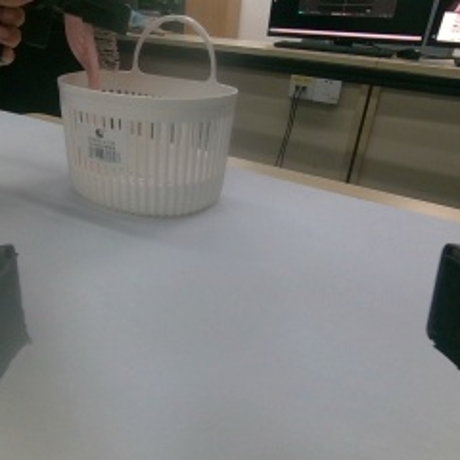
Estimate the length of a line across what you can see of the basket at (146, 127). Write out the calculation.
True size ≈ 14.4 cm
Opposite edges: (65, 129), (234, 107)
Size in the image = √((234 − 65)² + (129 − 107)²) = 170 px
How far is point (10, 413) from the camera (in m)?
0.181
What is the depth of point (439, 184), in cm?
135.5
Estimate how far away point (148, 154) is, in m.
0.329
